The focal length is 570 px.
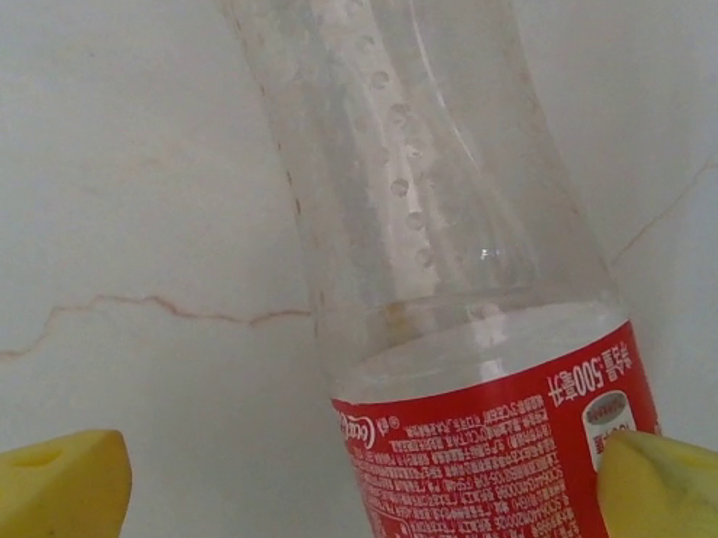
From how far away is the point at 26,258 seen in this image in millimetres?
140

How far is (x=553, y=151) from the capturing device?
154 mm

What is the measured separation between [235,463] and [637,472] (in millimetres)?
97

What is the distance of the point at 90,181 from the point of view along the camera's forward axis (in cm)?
14.1

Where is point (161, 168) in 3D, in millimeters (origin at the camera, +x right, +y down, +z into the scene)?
(-50, -25, 143)

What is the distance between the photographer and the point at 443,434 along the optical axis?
93 millimetres

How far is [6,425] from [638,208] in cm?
17.4

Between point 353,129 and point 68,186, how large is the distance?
7.3 centimetres

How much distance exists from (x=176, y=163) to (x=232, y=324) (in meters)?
0.04

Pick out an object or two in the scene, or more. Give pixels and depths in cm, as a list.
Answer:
- red label (492,474): 9.1 cm
- bottle (432,228): 15.0 cm

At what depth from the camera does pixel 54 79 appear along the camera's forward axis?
5.52 inches

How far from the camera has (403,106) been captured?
14.9cm

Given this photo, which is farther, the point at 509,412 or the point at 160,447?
the point at 160,447

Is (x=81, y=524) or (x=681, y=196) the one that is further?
(x=681, y=196)

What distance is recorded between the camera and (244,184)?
0.477 ft

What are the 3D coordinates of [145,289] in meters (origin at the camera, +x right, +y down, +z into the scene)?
(-0.054, 0.005, 0.143)

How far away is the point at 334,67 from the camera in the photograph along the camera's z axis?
147 mm
